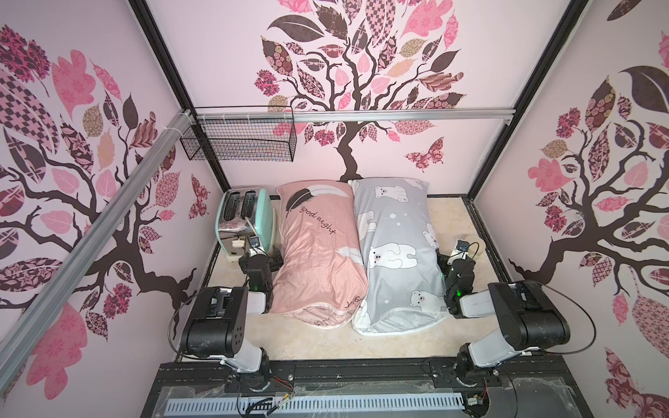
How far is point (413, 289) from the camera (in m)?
0.827
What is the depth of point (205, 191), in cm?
105.2
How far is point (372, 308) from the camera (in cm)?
82.4
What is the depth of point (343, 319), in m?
0.847
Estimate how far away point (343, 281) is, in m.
0.822
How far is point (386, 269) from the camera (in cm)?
83.0
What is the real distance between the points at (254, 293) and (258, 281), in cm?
9.2
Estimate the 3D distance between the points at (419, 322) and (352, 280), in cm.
27.6
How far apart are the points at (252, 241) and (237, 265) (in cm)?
25.0
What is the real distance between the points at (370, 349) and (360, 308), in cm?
13.1
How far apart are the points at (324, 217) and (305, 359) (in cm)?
47.8
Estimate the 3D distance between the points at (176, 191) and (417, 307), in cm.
91.8
